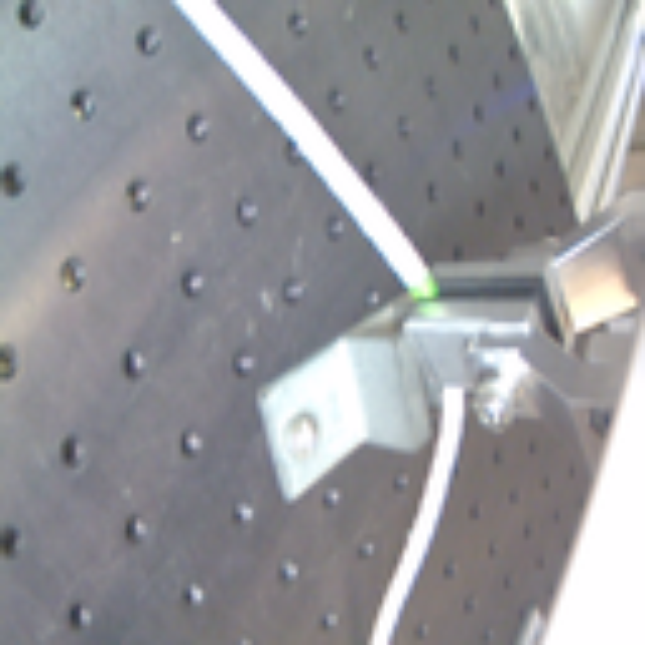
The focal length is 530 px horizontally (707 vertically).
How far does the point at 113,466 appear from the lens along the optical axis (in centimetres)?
12.9

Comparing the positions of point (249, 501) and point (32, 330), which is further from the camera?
point (249, 501)

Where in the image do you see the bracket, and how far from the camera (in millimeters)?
[360,420], 175 millimeters

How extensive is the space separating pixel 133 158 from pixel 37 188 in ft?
0.09

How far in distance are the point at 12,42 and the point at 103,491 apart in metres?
0.09

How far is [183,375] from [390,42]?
0.12m

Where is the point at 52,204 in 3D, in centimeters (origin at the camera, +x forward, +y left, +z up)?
(12.0, 6.6, 2.2)

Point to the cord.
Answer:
(309,138)

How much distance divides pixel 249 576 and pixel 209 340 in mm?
56

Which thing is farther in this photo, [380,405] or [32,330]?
[380,405]

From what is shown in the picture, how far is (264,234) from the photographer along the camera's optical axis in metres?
0.16

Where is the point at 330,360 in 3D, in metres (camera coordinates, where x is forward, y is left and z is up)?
(0.168, -0.004, -0.009)

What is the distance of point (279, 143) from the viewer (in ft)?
0.53

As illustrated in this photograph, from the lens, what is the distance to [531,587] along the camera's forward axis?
0.853ft

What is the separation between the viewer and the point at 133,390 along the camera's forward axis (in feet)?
0.44

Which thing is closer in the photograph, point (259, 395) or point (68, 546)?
point (68, 546)

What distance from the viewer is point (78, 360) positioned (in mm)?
124

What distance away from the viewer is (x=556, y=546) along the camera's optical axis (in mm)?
277

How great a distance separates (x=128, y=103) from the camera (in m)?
0.13
